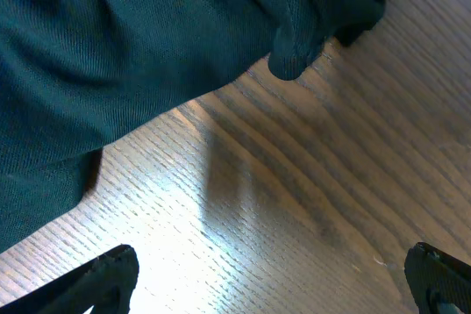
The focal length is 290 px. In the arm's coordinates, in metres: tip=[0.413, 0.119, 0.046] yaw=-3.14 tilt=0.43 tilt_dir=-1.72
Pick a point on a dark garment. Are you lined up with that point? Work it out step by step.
Dark garment: pixel (100, 61)
Spot straight below the gripper: (264, 219)
Gap right in the picture ≈ -0.073 m
Gap up in the picture ≈ 0.074 m
Picture right, in the arm's axes = (cos(yaw), sin(yaw)) = (cos(-3.14), sin(-3.14)) = (-1.000, -0.002)
Picture up, in the arm's axes = (-sin(yaw), cos(yaw)) = (0.002, -1.000)
Move = gap right * picture right + gap up * picture up = -0.073 * (-1.000, -0.002) + 0.074 * (0.002, -1.000) = (0.073, -0.074) m
New position = tip + move = (0.413, 0.119) + (0.073, -0.074) = (0.486, 0.045) m
Distance to move = sqrt(0.073^2 + (-0.074)^2) = 0.104 m
Lined up (within 0.02 m)? 0.104 >= 0.02, so no
